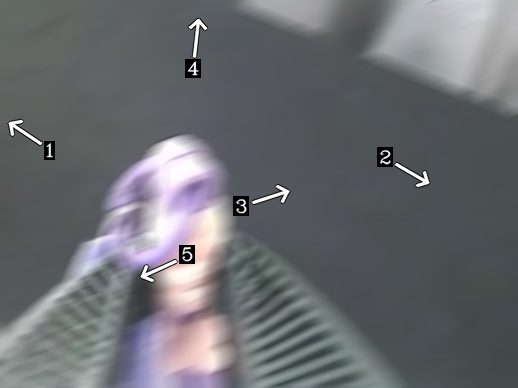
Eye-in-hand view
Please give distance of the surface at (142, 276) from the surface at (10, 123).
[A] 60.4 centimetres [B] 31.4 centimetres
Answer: [B] 31.4 centimetres
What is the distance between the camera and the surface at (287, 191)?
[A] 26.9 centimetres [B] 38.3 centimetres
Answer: [B] 38.3 centimetres
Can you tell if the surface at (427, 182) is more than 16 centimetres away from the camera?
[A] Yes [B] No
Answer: [A] Yes
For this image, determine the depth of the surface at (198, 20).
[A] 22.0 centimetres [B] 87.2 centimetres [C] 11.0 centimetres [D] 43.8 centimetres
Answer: [D] 43.8 centimetres
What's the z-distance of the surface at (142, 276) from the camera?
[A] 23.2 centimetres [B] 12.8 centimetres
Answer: [B] 12.8 centimetres
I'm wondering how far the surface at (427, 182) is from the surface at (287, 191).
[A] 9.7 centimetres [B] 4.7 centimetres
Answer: [A] 9.7 centimetres
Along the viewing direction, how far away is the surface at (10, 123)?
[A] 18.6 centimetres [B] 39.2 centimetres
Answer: [B] 39.2 centimetres
